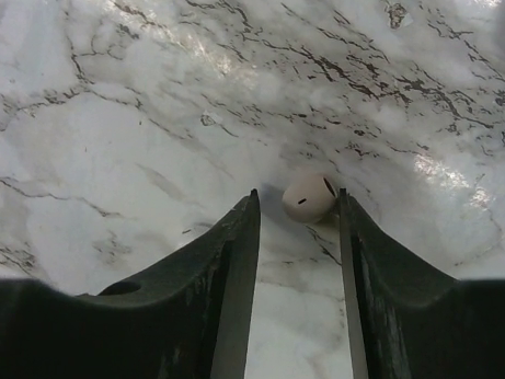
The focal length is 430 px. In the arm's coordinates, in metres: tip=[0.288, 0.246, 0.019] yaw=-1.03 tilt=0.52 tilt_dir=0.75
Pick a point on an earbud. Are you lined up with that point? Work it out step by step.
Earbud: at (309, 198)
Spot straight below the gripper: (298, 205)
Error right in the image ≈ 0.004 m
Error up in the image ≈ 0.003 m
Image right, in the arm's axes = (cos(yaw), sin(yaw)) = (cos(-1.03), sin(-1.03)) = (0.515, -0.857)
Image up, in the arm's axes = (-sin(yaw), cos(yaw)) = (0.857, 0.515)
Move = error right × image right + error up × image up = 0.004 × (0.515, -0.857) + 0.003 × (0.857, 0.515) = (0.005, -0.002) m
New position = tip + move = (0.288, 0.246) + (0.005, -0.002) = (0.293, 0.244) m
Length of the move = √(0.005² + (-0.002)²) = 0.005 m
Lined up (within 0.02 m)? 0.005 < 0.02, so yes
